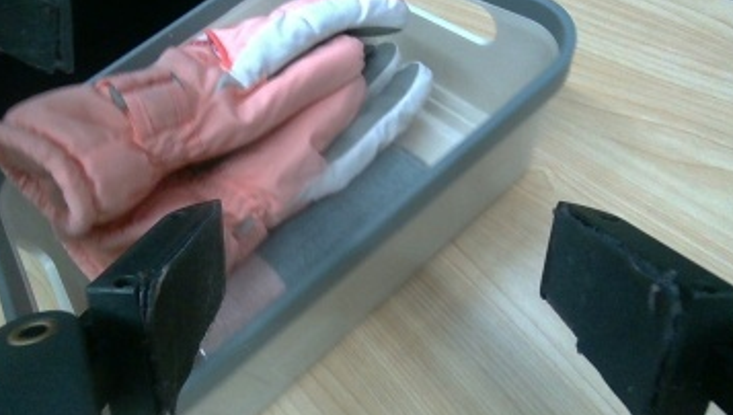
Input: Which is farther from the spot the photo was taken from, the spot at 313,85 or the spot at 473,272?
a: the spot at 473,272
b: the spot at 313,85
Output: a
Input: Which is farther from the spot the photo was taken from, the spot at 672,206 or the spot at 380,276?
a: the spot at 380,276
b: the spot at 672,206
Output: b
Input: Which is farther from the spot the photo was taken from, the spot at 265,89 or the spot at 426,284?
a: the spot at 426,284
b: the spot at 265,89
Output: a
